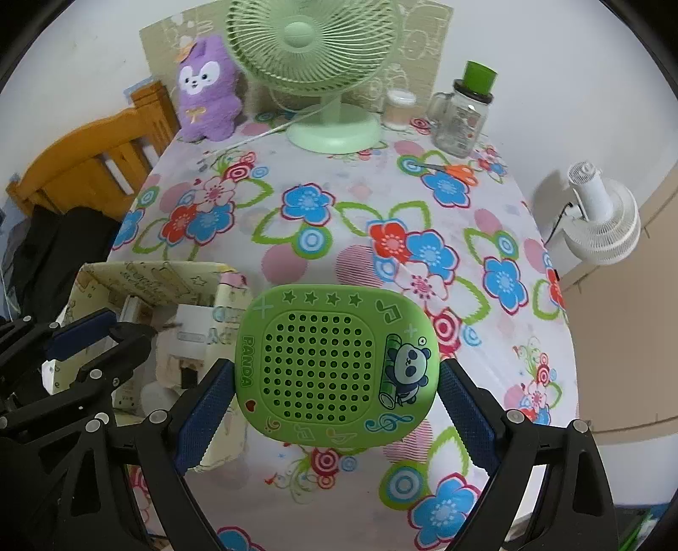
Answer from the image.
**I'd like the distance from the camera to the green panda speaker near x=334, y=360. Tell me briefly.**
The camera is separated from the green panda speaker near x=334, y=360 by 4.2 inches.

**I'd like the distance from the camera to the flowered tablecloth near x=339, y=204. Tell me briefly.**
The camera is separated from the flowered tablecloth near x=339, y=204 by 13.4 inches.

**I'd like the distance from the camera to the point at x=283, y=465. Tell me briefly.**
The camera is separated from the point at x=283, y=465 by 8.2 inches.

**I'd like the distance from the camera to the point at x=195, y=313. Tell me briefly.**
The camera is separated from the point at x=195, y=313 by 7.7 inches.

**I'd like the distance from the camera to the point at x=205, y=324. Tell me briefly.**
The camera is separated from the point at x=205, y=324 by 7.6 inches.

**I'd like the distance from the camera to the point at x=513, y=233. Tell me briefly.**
The camera is separated from the point at x=513, y=233 by 13.3 inches.

